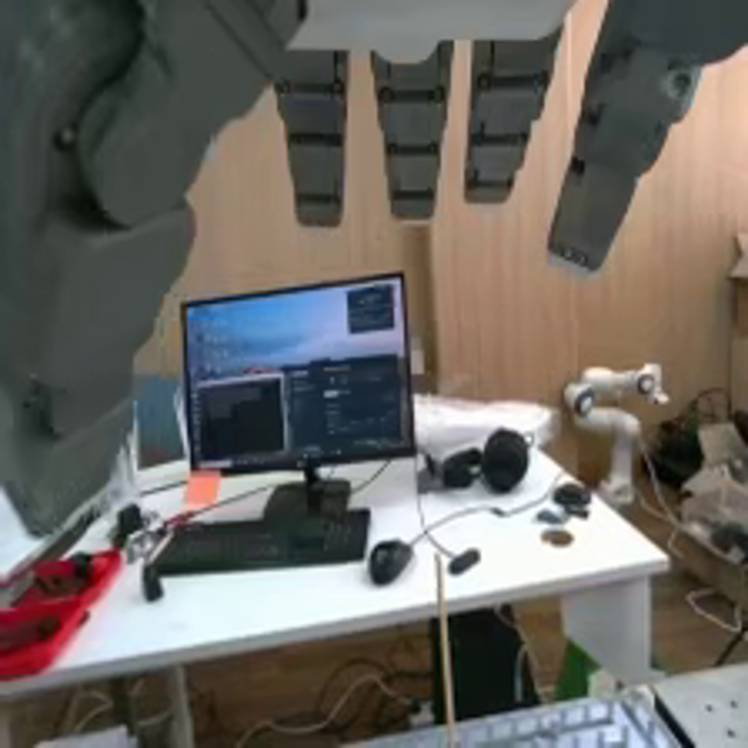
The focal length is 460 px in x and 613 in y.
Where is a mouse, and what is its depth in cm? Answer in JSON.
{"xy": [389, 559], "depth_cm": 80.8}
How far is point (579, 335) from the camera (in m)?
2.717
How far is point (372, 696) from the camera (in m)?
1.622
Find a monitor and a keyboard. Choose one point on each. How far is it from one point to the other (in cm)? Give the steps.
Monitor: pixel (308, 379), depth ≈ 108.8 cm
Keyboard: pixel (308, 542), depth ≈ 92.6 cm
Offset across the image ≈ 24.9 cm
Depth offset = 108.8 − 92.6 = 16.2 cm
Straight-line distance = √(offset across the image² + depth offset²) = √(24.9² + 16.2²) = 29.7 cm
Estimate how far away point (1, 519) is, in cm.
103.4
